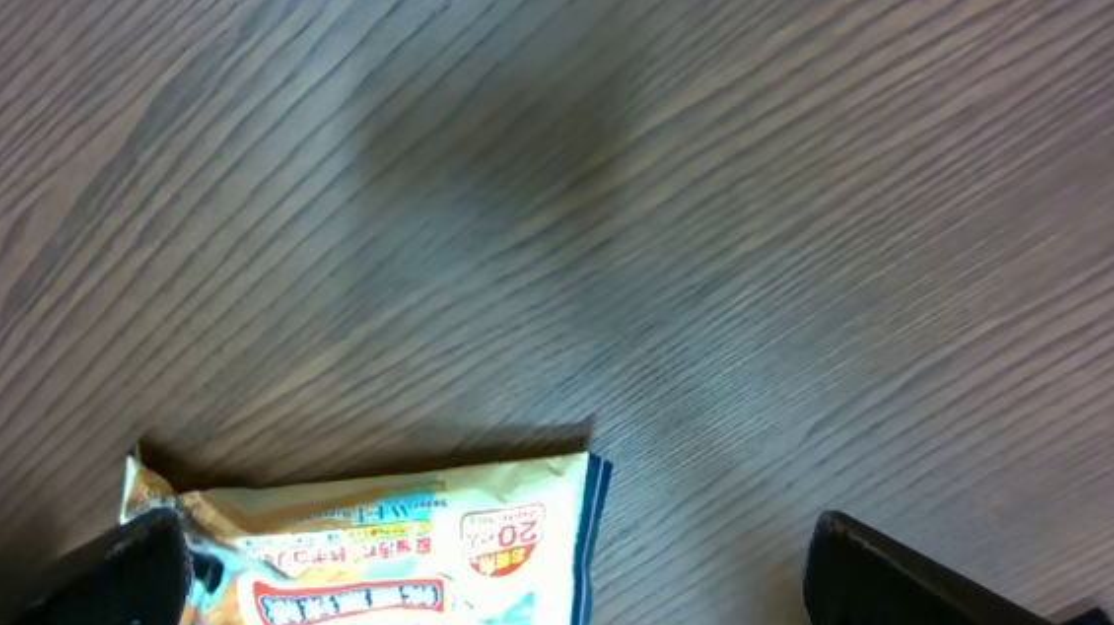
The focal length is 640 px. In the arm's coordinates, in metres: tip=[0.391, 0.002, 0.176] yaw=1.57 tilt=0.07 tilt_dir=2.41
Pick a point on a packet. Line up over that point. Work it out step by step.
Packet: pixel (377, 568)
Going straight down, the gripper lands at: (475, 238)
Error right in the picture: about -0.046 m
Error up in the picture: about -0.148 m
Picture right, in the arm's axes = (cos(yaw), sin(yaw)) = (cos(1.57), sin(1.57)) = (0.001, 1.000)
Picture up, in the arm's axes = (-sin(yaw), cos(yaw)) = (-1.000, 0.001)
Move = error right * picture right + error up * picture up = -0.046 * (0.001, 1.000) + (-0.148) * (-1.000, 0.001) = (0.148, -0.046) m
Goal = tip + move = (0.391, 0.002) + (0.148, -0.046) = (0.539, -0.044) m
Length of the move = sqrt(0.148^2 + (-0.046)^2) = 0.155 m
Lined up before the move (within 0.02 m)? 0.155 >= 0.02, so no
